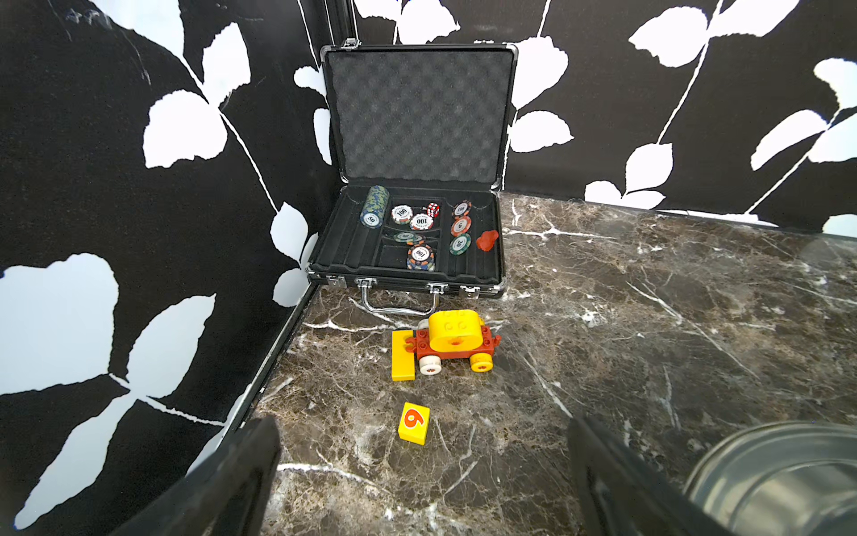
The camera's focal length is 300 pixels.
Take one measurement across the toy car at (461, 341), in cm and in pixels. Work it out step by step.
True size ~ 13.8 cm
Opposite edges: (392, 348), (500, 338)
Apparent size = sqrt((500 - 392)**2 + (348 - 338)**2) = 108 px
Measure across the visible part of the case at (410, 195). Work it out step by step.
True size ~ 37.2 cm
Opposite edges: (404, 313), (418, 45)
Apparent size = sqrt((418 - 404)**2 + (313 - 45)**2) = 268 px
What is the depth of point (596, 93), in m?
0.477
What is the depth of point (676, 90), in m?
0.450
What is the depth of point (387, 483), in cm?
30.8
